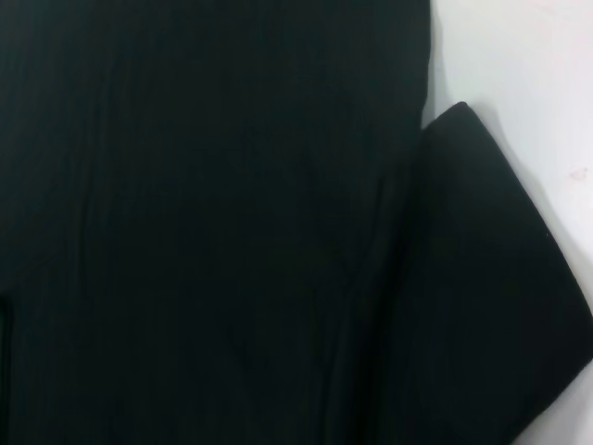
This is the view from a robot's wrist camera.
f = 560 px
Question: Find the distance between point (250, 297) and point (121, 402). (Unit: cm)
Answer: 9.7

Question: Guess how far the white table seen at (519, 75) is from the lens. (Unit: cm)
Answer: 23.4

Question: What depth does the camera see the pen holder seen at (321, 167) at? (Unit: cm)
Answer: Not in this picture

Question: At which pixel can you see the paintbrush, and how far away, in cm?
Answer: Not in the image

Question: Find the black shirt. Give the pixel, then the depth in cm.
Answer: (205, 223), 31.3 cm

